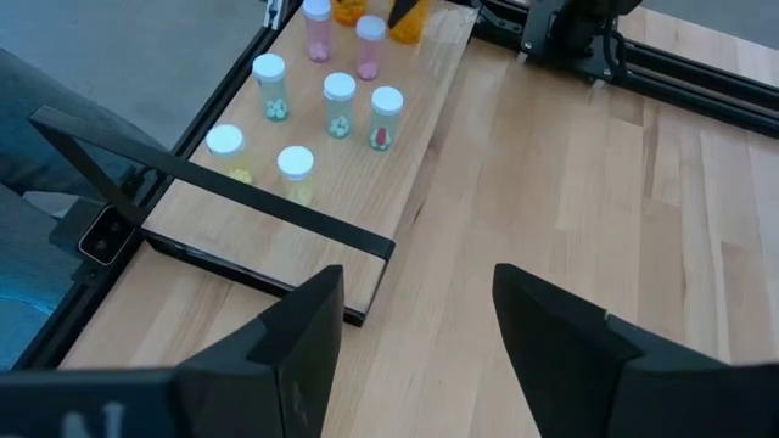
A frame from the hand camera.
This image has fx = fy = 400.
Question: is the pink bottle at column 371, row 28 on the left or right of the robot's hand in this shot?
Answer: Left

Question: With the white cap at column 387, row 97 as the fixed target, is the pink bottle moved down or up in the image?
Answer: Down

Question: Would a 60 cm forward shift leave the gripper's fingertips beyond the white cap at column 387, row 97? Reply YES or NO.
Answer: YES

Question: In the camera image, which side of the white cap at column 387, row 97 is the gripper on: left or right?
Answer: Right

